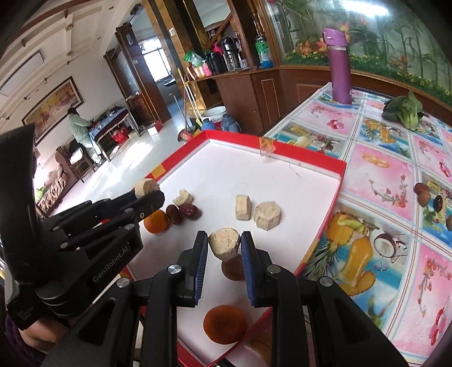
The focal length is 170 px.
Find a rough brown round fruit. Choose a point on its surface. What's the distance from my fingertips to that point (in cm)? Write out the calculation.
Where the fingertips would meet: pixel (225, 238), depth: about 12.9 cm
Rough brown round fruit: pixel (173, 214), depth: about 20.5 cm
Forward = object depth - fingertip depth = 20.5 - 12.9 = 7.6 cm
Right of the fingertips: about -6.3 cm
Down from the fingertips: about -0.7 cm
Total distance = sqrt(forward^2 + right^2 + down^2) = sqrt(7.6^2 + (-6.3)^2 + (-0.7)^2) = 9.9 cm
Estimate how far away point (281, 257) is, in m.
0.149
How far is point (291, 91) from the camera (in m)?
1.176
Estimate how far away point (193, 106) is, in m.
1.926
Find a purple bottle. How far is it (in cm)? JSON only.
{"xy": [341, 73], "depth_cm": 30.2}
